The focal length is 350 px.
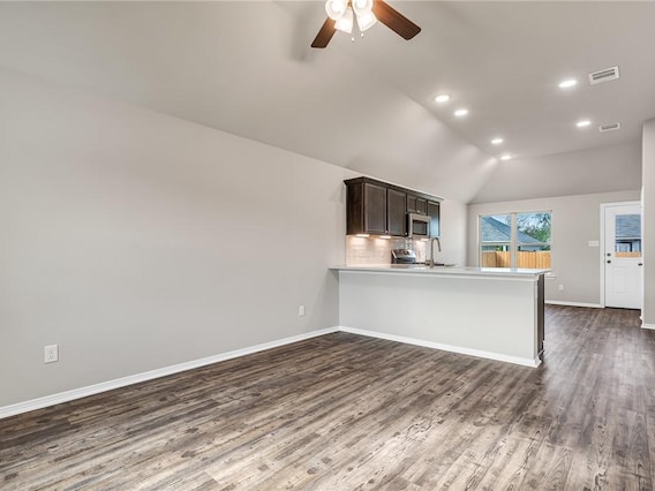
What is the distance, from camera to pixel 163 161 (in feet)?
11.0

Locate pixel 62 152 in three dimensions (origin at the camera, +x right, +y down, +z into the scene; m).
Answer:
(-2.08, -0.73, 2.78)

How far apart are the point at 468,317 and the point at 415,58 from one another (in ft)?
9.23

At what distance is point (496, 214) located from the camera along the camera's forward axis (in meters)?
8.59

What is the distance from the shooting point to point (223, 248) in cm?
382

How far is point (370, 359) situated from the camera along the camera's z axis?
12.4 ft

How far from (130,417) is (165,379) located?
2.46ft

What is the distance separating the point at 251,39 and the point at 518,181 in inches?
272

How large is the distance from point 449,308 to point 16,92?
4.39 meters

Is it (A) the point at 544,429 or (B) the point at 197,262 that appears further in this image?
(B) the point at 197,262

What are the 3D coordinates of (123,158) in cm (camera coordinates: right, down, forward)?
(-178, -76, 309)

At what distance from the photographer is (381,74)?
12.5ft

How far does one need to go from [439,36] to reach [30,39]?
3167 mm

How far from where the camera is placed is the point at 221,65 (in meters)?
3.13

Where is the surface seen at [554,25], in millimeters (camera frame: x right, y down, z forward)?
(1924, -1864, 2930)

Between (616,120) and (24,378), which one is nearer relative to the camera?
(24,378)

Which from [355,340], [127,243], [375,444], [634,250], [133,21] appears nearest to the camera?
[375,444]

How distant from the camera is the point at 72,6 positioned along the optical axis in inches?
93.0

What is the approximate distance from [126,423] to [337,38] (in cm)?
352

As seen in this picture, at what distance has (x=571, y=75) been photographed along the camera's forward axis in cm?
375

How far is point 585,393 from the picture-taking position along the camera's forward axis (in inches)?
111

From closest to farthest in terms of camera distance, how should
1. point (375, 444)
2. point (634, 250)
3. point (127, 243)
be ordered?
point (375, 444), point (127, 243), point (634, 250)

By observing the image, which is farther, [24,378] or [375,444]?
[24,378]
